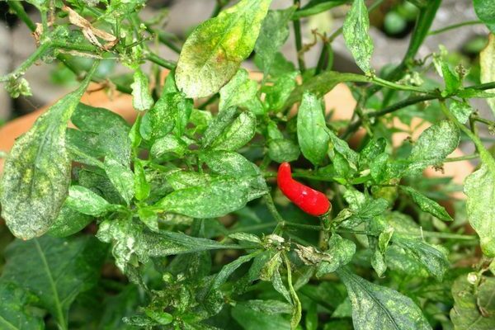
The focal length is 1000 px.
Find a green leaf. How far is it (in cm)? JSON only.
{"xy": [148, 243], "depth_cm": 35.5}
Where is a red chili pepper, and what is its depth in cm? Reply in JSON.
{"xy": [302, 193], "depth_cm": 37.2}
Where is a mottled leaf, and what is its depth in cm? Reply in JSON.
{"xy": [212, 198], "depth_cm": 33.1}
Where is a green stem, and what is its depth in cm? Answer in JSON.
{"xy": [417, 235], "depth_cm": 43.0}
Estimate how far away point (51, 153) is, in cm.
33.6
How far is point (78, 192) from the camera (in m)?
0.34
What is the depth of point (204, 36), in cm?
35.8
